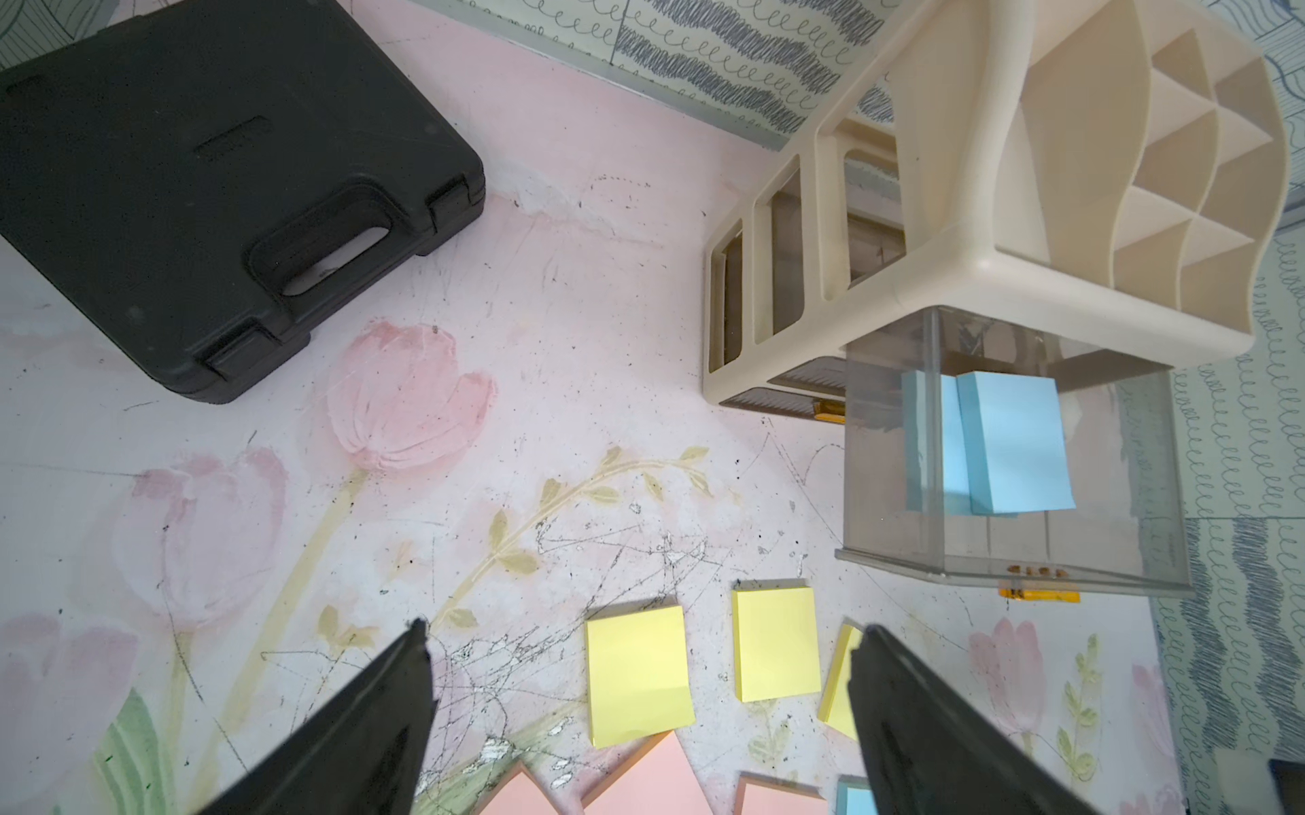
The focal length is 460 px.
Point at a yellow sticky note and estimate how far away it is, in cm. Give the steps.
Location: (641, 703)
Endpoints: (589, 682), (688, 671)
Apparent span = √((688 − 589)² + (682 − 671)²) = 100 px
Physical span ≈ 7.6 cm
Depth = focal length × physical span ÷ apparent span = 460 × 7.6 ÷ 100 = 35.0 cm
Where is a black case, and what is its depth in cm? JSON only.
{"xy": [224, 134], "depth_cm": 27.5}
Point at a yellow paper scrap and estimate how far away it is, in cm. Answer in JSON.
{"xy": [831, 700], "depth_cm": 38.5}
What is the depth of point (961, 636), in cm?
45.5
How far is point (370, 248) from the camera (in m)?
0.309
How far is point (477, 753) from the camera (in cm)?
30.4
